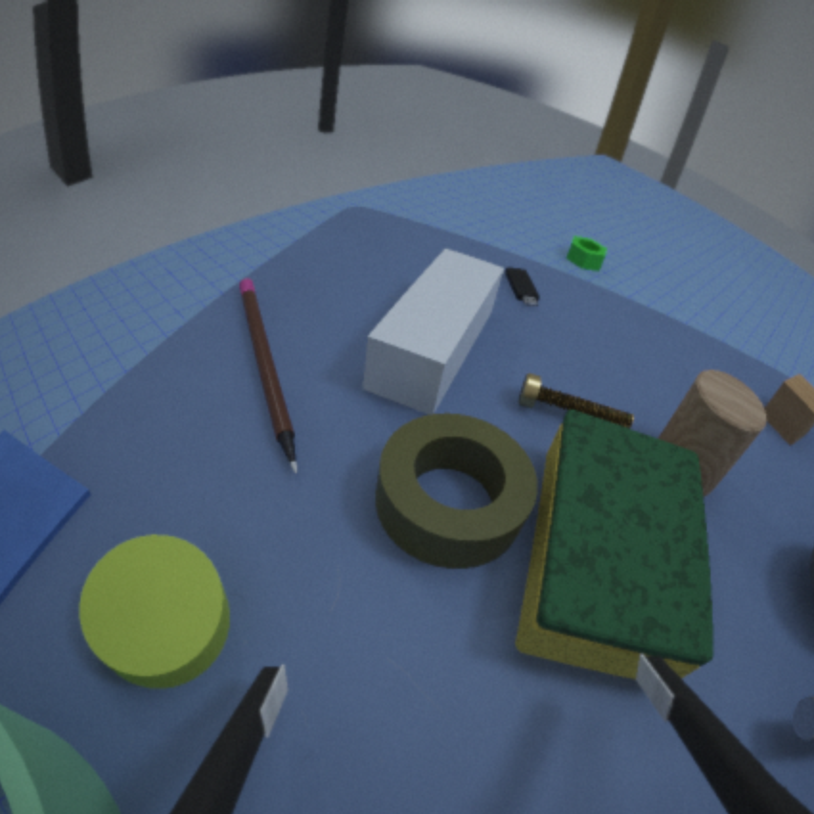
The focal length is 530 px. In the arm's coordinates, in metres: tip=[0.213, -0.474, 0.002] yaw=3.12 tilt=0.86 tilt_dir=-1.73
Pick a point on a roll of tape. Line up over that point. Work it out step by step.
Roll of tape: at (437, 523)
Where the gripper would land if lowered straight down: (449, 701)
Gap right in the image ~ -0.006 m
Gap up in the image ~ 0.051 m
Image right, in the arm's axes = (cos(yaw), sin(yaw)) = (cos(3.12), sin(3.12)) = (-1.000, 0.022)
Image up, in the arm's axes = (-sin(yaw), cos(yaw)) = (-0.022, -1.000)
Move = gap right * image right + gap up * image up = -0.006 * (-1.000, 0.022) + 0.051 * (-0.022, -1.000) = (0.005, -0.051) m
New position = tip + move = (0.213, -0.474) + (0.005, -0.051) = (0.218, -0.525) m
Length of the move = sqrt(0.005**2 + (-0.051)**2) = 0.051 m
Lined up before the move (within 0.02 m)? 0.051 >= 0.02, so no
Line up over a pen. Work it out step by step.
Pen: at (269, 374)
Where the gripper would land if lowered straight down: (449, 701)
Gap right in the image ~ -0.074 m
Gap up in the image ~ 0.125 m
Image right, in the arm's axes = (cos(yaw), sin(yaw)) = (cos(3.12), sin(3.12)) = (-1.000, 0.022)
Image up, in the arm's axes = (-sin(yaw), cos(yaw)) = (-0.022, -1.000)
Move = gap right * image right + gap up * image up = -0.074 * (-1.000, 0.022) + 0.125 * (-0.022, -1.000) = (0.071, -0.127) m
New position = tip + move = (0.213, -0.474) + (0.071, -0.127) = (0.284, -0.601) m
Length of the move = sqrt(0.071**2 + (-0.127)**2) = 0.145 m
Lined up before the move (within 0.02 m)? 0.145 >= 0.02, so no
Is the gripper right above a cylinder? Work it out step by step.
Cylinder: at (715, 424)
Where the gripper would land if lowered straight down: (449, 701)
Gap right in the image ~ 0.103 m
Gap up in the image ~ 0.090 m
Image right, in the arm's axes = (cos(yaw), sin(yaw)) = (cos(3.12), sin(3.12)) = (-1.000, 0.022)
Image up, in the arm's axes = (-sin(yaw), cos(yaw)) = (-0.022, -1.000)
Move = gap right * image right + gap up * image up = 0.103 * (-1.000, 0.022) + 0.090 * (-0.022, -1.000) = (-0.105, -0.088) m
New position = tip + move = (0.213, -0.474) + (-0.105, -0.088) = (0.108, -0.562) m
Length of the move = sqrt((-0.105)**2 + (-0.088)**2) = 0.137 m
Lined up (within 0.02 m)? 0.137 >= 0.02, so no
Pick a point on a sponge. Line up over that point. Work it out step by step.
Sponge: at (619, 554)
Where the gripper would land if lowered straight down: (449, 701)
Gap right in the image ~ 0.051 m
Gap up in the image ~ 0.038 m
Image right, in the arm's axes = (cos(yaw), sin(yaw)) = (cos(3.12), sin(3.12)) = (-1.000, 0.022)
Image up, in the arm's axes = (-sin(yaw), cos(yaw)) = (-0.022, -1.000)
Move = gap right * image right + gap up * image up = 0.051 * (-1.000, 0.022) + 0.038 * (-0.022, -1.000) = (-0.052, -0.037) m
New position = tip + move = (0.213, -0.474) + (-0.052, -0.037) = (0.161, -0.511) m
Length of the move = sqrt((-0.052)**2 + (-0.037)**2) = 0.064 m
Lined up before the move (within 0.02 m)? 0.064 >= 0.02, so no
